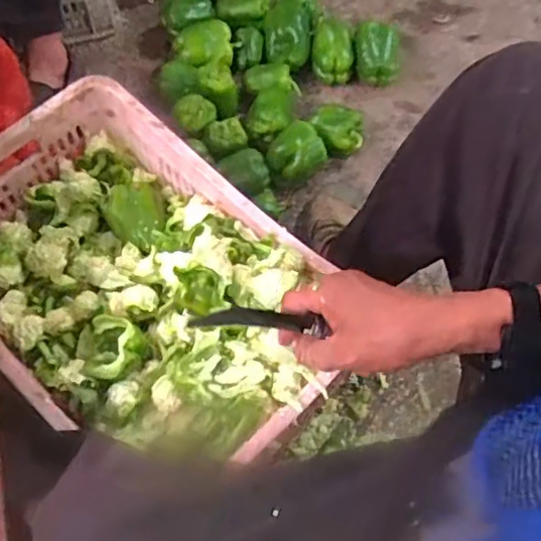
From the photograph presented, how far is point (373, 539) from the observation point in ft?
1.655

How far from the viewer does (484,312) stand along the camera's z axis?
0.467 m

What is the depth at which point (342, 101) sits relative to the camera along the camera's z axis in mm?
1272

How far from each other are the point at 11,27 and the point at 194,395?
2.696ft

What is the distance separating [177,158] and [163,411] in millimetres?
345

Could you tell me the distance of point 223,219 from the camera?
0.787 metres

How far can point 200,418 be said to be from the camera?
0.648 metres

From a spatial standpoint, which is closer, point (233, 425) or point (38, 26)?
point (233, 425)

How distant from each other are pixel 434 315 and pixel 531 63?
0.245m

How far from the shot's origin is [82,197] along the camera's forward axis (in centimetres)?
86.2

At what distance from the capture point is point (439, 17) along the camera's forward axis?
1409 millimetres

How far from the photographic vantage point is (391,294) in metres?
0.501

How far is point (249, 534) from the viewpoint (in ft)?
1.652

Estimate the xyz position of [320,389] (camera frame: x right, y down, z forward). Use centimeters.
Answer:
(5.4, 12.9, 65.7)

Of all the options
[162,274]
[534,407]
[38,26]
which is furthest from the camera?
[38,26]

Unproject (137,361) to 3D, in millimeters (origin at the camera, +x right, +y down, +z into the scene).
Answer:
(-153, 105, 699)

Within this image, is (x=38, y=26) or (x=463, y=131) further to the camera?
(x=38, y=26)

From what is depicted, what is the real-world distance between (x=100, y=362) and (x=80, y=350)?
5.5 cm

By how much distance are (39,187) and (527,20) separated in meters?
1.108

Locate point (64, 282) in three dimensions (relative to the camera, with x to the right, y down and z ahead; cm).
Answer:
(-27.9, 1.8, 82.6)

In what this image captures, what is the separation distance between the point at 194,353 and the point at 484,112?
0.384 m

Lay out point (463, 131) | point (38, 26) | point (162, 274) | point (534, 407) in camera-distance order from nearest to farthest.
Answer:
point (534, 407) → point (463, 131) → point (162, 274) → point (38, 26)
